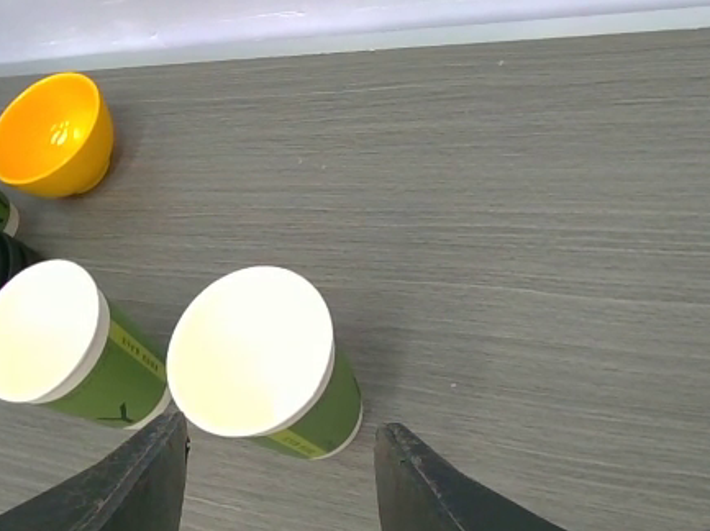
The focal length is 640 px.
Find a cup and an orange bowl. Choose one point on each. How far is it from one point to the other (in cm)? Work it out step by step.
Cup: at (259, 372), depth ≈ 30.9 cm
Orange bowl: at (51, 140), depth ≈ 56.5 cm
Gap across the image ≈ 28.1 cm
Depth gap = 56.5 - 30.9 = 25.6 cm
Straight-line distance = sqrt(gap across the image^2 + depth gap^2) = sqrt(28.1^2 + 25.6^2) = 38.0 cm
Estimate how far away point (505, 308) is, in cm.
38.8
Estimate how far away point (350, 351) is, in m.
0.41
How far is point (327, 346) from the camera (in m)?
0.30
